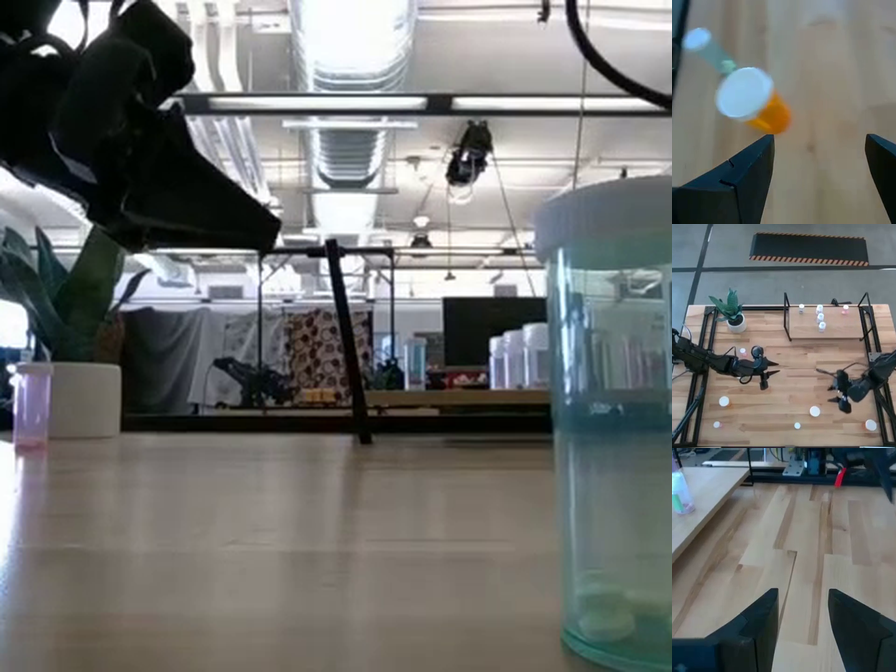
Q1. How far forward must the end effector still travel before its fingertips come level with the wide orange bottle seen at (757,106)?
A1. roughly 2.0 in

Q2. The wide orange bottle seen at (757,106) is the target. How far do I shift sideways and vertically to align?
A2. left by 1.9 in, up by 0.2 in

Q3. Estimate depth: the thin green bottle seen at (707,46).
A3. roughly 8.4 in

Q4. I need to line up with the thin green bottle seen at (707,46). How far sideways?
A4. left by 4.6 in

